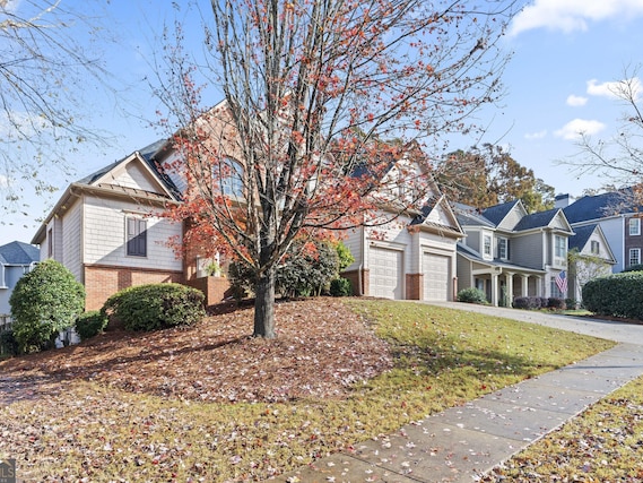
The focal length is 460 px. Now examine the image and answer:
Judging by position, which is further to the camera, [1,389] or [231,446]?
[1,389]

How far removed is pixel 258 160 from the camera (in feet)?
27.4

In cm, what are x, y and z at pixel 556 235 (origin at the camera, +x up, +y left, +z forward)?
(39, -1601, 3167)

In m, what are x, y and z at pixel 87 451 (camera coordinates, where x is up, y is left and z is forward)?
(-2.17, 2.42, 4.62)

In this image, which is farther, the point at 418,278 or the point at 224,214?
the point at 418,278

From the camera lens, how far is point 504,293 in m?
28.7

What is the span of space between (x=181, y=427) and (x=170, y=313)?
6.47 metres

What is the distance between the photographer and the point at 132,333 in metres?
11.7

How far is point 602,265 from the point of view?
31320mm

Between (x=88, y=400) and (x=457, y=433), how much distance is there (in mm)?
5302

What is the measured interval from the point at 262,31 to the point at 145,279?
390 inches

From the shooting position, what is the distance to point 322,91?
813 cm

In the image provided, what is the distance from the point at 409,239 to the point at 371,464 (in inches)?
691

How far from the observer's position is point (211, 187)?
8710mm

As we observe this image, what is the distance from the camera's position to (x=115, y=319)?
13.1 m

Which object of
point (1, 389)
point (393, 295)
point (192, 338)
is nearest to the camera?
point (1, 389)

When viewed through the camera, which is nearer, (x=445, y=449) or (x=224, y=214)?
(x=445, y=449)

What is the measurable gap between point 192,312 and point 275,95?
6.14 metres

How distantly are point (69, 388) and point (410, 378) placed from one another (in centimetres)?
579

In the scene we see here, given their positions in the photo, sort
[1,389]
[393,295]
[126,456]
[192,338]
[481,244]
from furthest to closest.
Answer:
1. [481,244]
2. [393,295]
3. [192,338]
4. [1,389]
5. [126,456]

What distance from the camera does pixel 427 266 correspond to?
21.9 metres

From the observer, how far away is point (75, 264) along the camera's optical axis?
48.9ft

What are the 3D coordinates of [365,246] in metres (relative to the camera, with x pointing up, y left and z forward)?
(-0.18, -1.81, 18.91)
